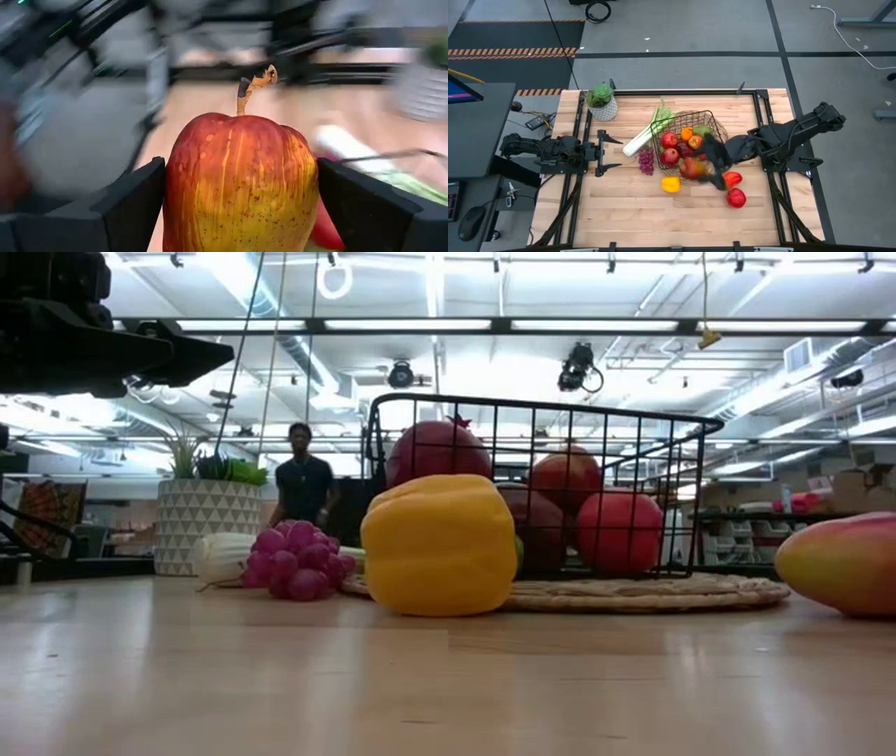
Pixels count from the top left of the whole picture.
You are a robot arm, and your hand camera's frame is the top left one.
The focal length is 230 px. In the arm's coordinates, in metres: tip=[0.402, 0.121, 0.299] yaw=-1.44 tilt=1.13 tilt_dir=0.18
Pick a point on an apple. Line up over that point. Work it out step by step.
Apple: at (240, 185)
Where the gripper would land: (244, 165)
Offset right in the picture ≈ -0.003 m
Offset up in the picture ≈ -0.021 m
Picture right, in the arm's axes = (cos(yaw), sin(yaw)) = (cos(-1.44), sin(-1.44)) = (0.130, -0.991)
Picture up, in the arm's axes = (-sin(yaw), cos(yaw)) = (0.991, 0.130)
Move = offset right · picture right + offset up · picture up = -0.003 · (0.130, -0.991) + (-0.021) · (0.991, 0.130) = (-0.021, 0.000) m
Target = tip + move = (0.402, 0.121) + (-0.021, 0.000) = (0.381, 0.121) m
Length of the move = √((-0.021)² + 0.000²) = 0.021 m
Already lined up (within 0.02 m)? 0.021 ≥ 0.02, so no
